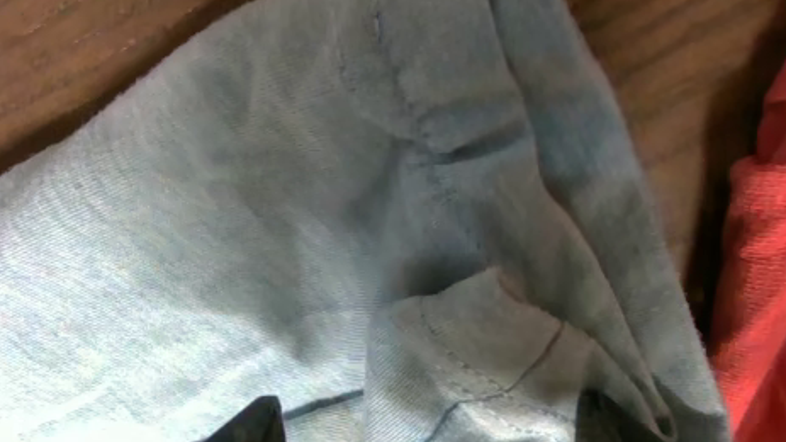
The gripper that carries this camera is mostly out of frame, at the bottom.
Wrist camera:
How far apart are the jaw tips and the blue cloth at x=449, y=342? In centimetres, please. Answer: Approx. 1.7 cm
